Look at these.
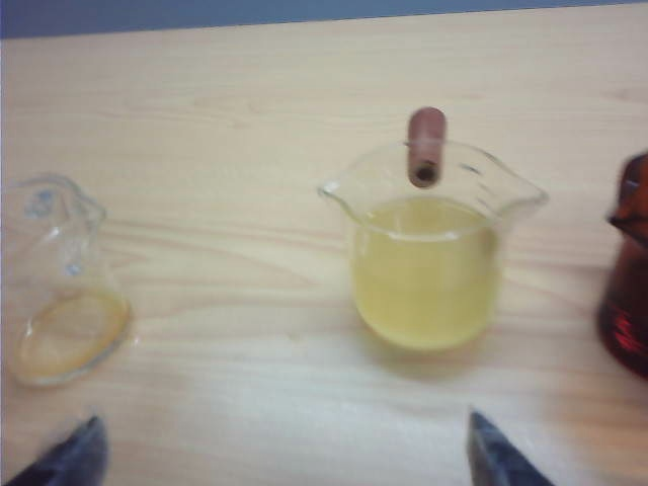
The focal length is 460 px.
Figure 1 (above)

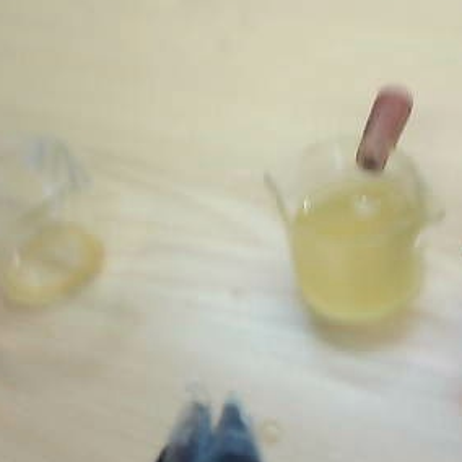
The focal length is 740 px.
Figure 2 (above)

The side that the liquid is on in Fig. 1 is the left.
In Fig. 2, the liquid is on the right.
